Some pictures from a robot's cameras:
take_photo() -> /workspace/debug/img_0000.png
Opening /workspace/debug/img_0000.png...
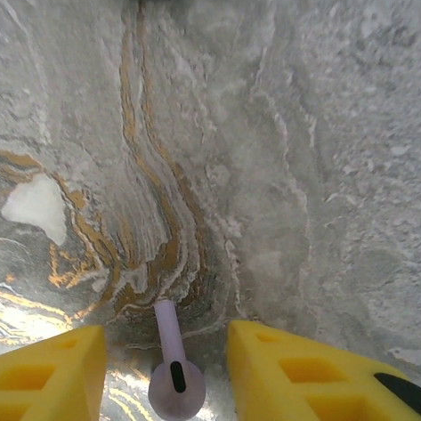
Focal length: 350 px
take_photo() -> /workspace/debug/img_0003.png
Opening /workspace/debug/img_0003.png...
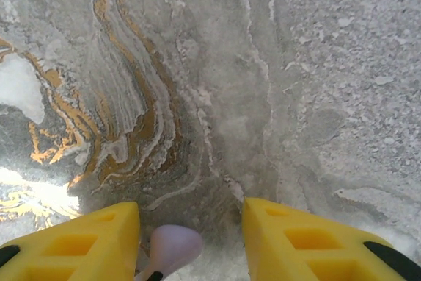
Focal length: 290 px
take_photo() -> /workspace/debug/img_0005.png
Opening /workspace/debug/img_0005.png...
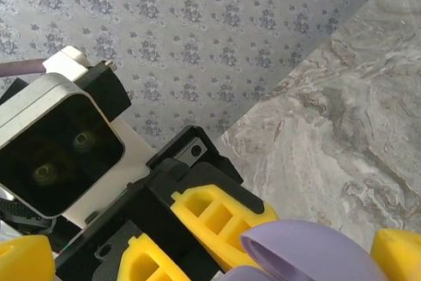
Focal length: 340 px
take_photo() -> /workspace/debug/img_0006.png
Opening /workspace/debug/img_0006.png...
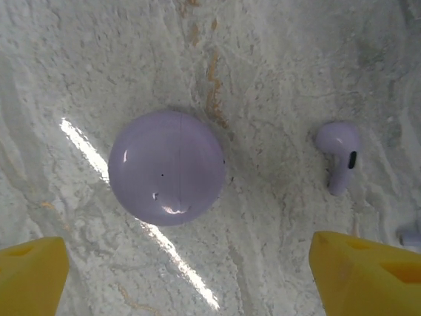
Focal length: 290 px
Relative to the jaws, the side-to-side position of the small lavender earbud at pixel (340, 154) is 6.4 cm to the right.
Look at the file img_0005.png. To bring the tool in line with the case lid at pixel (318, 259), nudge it right.
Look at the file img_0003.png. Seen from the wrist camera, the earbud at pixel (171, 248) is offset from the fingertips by 0.6 cm to the left.
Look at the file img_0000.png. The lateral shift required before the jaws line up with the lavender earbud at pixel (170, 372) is 0.1 cm to the right.
